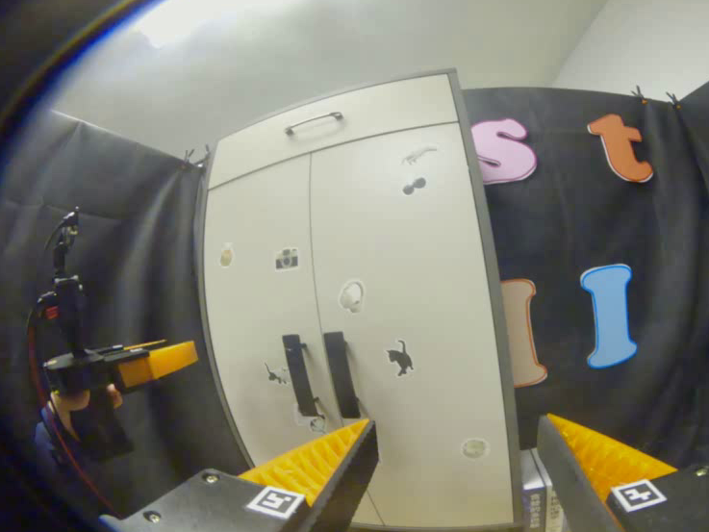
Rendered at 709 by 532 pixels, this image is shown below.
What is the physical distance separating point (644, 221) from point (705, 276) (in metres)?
0.264

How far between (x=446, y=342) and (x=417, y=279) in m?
0.106

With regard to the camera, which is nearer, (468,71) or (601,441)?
(601,441)

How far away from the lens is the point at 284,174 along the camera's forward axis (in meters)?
0.545

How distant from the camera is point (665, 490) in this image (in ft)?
0.094

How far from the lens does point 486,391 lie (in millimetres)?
366

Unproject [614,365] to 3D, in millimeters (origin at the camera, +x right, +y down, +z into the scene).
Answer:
(639, 282, 536)

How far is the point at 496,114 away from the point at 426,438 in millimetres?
952

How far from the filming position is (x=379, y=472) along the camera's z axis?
1.344 feet

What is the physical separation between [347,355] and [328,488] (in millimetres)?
366

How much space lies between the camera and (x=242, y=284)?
53.7 cm

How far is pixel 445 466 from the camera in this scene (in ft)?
1.216

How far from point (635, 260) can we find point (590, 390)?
0.416 m

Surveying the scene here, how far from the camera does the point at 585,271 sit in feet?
1.961

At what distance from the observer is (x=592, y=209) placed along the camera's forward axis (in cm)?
60.6

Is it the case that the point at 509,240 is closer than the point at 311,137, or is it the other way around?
the point at 311,137

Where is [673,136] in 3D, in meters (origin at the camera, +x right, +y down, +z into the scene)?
(0.924, -0.534, 0.496)

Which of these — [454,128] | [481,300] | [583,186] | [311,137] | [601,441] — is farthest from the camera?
[583,186]

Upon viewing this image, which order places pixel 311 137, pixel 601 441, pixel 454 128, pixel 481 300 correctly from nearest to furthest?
pixel 601 441
pixel 481 300
pixel 454 128
pixel 311 137

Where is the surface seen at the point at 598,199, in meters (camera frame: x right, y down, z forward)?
(0.607, -0.220, 0.600)

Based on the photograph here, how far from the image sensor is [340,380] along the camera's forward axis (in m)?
0.435

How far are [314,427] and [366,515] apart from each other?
23.7cm

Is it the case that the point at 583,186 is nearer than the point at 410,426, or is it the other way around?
the point at 410,426
